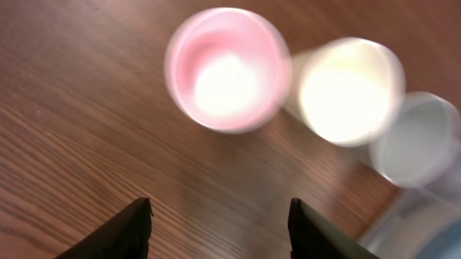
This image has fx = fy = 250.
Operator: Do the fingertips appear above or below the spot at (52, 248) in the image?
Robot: above
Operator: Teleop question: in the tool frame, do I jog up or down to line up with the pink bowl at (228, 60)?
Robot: up
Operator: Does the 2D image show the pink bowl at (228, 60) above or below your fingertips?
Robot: above
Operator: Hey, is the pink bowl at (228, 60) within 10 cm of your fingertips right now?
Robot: no
